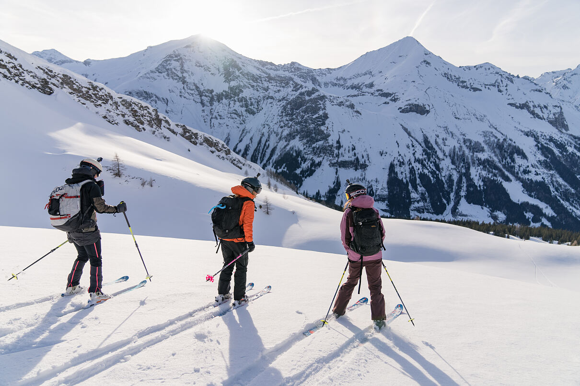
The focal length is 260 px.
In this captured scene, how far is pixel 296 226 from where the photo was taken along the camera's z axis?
31.8 m

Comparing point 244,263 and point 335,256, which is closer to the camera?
point 244,263

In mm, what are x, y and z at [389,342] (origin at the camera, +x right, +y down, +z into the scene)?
(1768, 2650, 4621)

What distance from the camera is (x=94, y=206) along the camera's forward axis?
17.7 feet

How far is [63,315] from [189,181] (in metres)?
26.5

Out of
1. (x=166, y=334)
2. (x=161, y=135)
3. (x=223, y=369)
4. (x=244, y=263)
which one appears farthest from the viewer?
(x=161, y=135)

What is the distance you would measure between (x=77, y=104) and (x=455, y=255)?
70467mm

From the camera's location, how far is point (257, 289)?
6.63m

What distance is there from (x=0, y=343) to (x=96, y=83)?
271 ft

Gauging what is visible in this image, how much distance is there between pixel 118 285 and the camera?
6.23 meters

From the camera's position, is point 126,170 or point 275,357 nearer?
point 275,357

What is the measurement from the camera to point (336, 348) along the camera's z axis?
4316mm

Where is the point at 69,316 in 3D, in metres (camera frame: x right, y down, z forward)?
(-3.97, 2.23, 4.70)

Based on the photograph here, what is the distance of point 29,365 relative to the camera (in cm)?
333

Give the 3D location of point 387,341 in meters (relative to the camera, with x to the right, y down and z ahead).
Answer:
(1.73, 2.65, 4.66)

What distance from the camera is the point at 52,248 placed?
821cm

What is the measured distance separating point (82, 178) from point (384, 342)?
6723mm

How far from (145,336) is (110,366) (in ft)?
2.28

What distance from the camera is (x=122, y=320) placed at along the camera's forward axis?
15.2ft

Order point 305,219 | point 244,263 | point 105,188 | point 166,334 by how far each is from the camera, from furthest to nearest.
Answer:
point 305,219, point 105,188, point 244,263, point 166,334

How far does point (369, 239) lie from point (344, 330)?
1.79 meters

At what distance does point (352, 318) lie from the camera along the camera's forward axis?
216 inches

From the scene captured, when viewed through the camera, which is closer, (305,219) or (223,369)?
(223,369)
